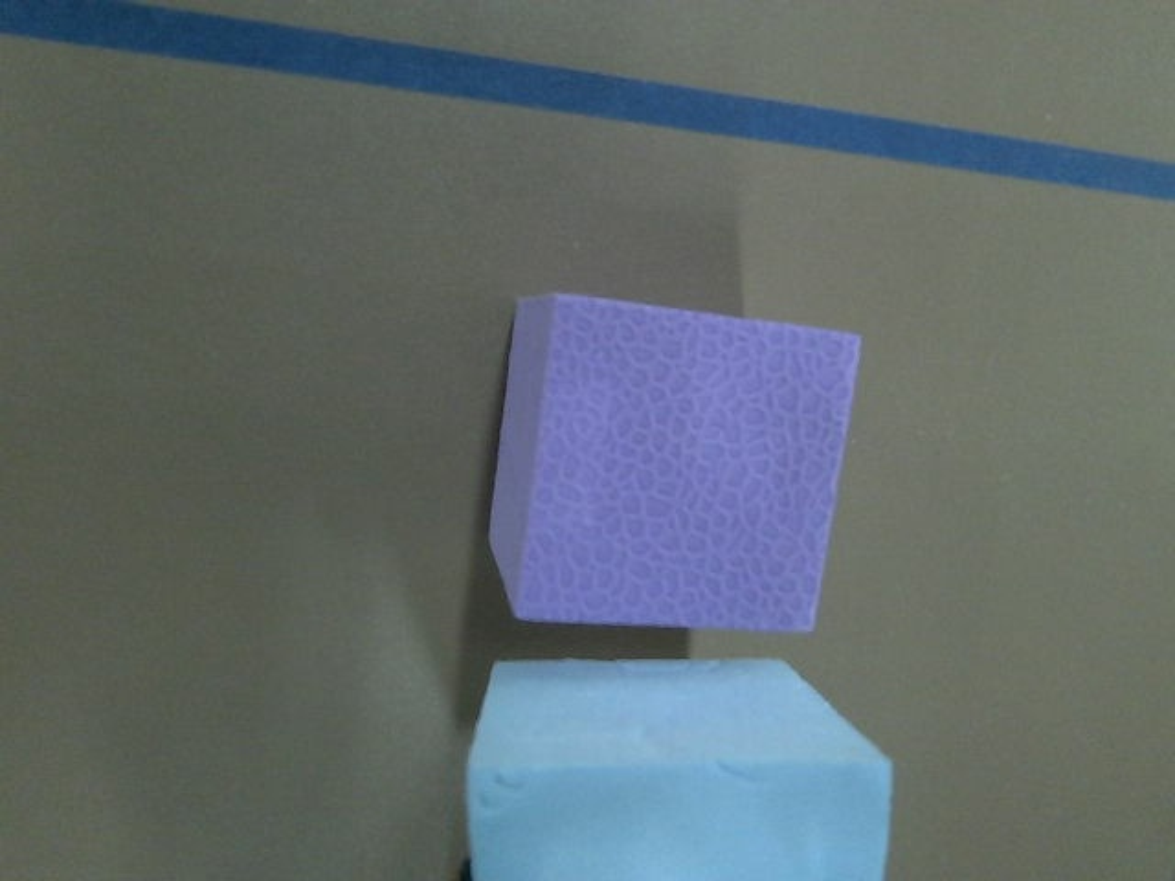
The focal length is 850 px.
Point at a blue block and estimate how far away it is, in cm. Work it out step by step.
Pixel: (617, 769)
Opposite edges: (469, 770), (889, 770)
Apparent size = 889 - 469 = 420 px
Real size ~ 6.0 cm
Distance from the camera = focal length * real size / apparent size = 850 * 6.0 / 420 = 12.1 cm
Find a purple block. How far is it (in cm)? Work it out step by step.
Pixel: (671, 448)
Opposite edges: (648, 624), (689, 313)
Apparent size = sqrt((689 - 648)**2 + (624 - 313)**2) = 314 px
Real size ~ 5.9 cm
Distance from the camera = focal length * real size / apparent size = 850 * 5.9 / 314 = 16.0 cm
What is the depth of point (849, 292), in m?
0.225
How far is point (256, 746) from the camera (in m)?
0.212
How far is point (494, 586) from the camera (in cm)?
21.8
